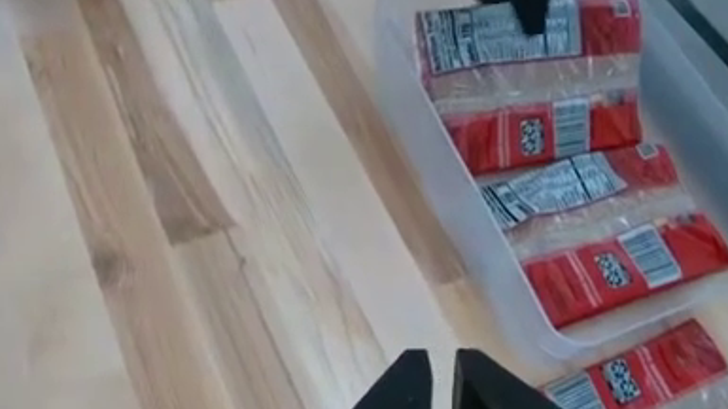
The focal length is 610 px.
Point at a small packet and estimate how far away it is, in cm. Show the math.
Position in the image: (624, 267)
Edge pixels: (620, 233), (641, 298)
Apparent span = sqrt((641 - 620)^2 + (298 - 233)^2) = 68 px
Actual span: about 4.1 cm
Distance from the camera = focal length * actual span / apparent span = 610 * 4.1 / 68 = 36.8 cm
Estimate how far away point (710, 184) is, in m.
0.44
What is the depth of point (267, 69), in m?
0.44
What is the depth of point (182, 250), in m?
0.36
